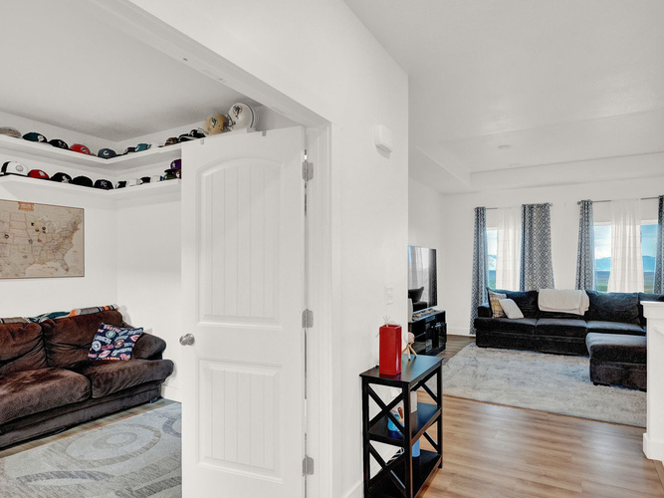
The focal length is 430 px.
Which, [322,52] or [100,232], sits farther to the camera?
[100,232]

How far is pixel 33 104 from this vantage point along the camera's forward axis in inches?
143

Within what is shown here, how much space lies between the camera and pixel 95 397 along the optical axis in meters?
3.57

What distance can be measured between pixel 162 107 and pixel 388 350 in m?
2.76

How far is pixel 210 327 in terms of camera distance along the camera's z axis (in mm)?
2355

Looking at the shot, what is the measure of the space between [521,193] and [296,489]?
6.80 metres

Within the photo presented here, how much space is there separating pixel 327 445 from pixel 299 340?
0.52m

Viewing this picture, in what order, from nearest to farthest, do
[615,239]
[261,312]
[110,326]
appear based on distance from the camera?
[261,312]
[110,326]
[615,239]

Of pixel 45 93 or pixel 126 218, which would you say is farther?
pixel 126 218

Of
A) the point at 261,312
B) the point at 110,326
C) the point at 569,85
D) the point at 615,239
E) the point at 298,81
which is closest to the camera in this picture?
the point at 298,81

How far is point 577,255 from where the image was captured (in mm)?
7072

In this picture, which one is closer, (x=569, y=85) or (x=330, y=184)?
(x=330, y=184)

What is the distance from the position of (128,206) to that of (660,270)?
7.34 m

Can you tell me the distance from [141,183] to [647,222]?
7075mm

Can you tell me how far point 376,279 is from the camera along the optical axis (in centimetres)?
257

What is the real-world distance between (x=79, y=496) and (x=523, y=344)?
19.2 ft

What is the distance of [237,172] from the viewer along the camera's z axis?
2348 millimetres

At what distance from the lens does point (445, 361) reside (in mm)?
5786

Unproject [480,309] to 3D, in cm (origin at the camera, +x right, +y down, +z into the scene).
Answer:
(238, 98, 689)

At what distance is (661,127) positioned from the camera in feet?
15.3

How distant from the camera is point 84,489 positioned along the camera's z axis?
2521mm

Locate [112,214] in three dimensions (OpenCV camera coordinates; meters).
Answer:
(-2.33, -0.36, 4.67)

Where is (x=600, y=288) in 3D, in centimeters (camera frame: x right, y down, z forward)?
(433, 64, 691)
